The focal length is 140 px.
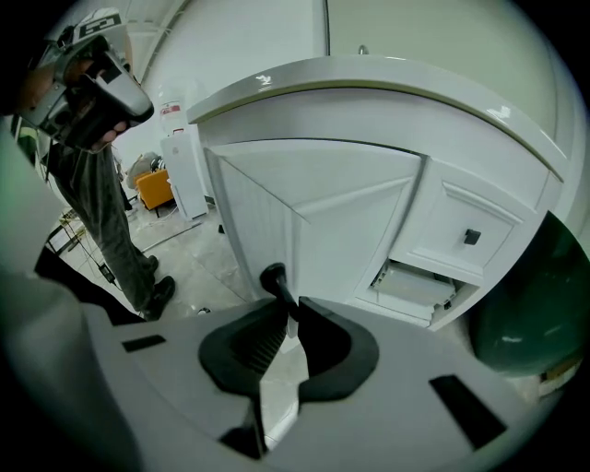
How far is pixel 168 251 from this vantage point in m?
0.909

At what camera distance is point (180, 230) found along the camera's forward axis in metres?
1.129

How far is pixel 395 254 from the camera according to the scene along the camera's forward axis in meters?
0.263

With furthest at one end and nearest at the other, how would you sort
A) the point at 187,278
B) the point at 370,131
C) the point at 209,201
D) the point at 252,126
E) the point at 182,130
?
the point at 209,201, the point at 182,130, the point at 187,278, the point at 252,126, the point at 370,131

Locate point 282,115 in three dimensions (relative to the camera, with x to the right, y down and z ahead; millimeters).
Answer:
(-24, -242, 236)

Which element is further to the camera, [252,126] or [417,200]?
[252,126]

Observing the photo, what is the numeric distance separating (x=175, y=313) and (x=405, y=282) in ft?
3.335

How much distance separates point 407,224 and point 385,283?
0.222 metres

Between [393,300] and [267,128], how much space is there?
62.0 cm

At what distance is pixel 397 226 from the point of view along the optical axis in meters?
0.244

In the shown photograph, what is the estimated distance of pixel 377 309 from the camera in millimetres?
405

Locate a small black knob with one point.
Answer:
[470, 237]

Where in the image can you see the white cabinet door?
[313,207]

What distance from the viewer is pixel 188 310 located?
57.2 centimetres

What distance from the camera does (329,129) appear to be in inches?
8.47

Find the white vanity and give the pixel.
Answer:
(395, 87)

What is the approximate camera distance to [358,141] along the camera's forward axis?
8.04 inches

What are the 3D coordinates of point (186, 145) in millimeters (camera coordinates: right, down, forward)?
(-999, -817, 975)

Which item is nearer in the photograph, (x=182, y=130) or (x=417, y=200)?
(x=417, y=200)

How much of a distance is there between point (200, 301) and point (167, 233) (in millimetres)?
969
